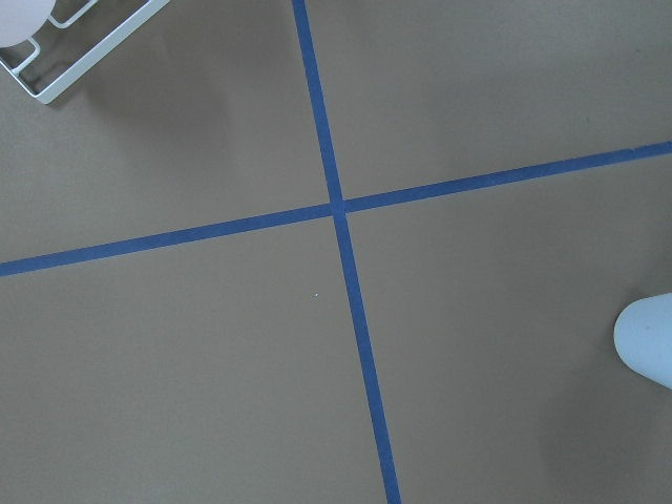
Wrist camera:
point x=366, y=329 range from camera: 0.367 m.
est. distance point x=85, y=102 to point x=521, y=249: 0.352 m.
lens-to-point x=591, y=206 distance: 0.377 m.
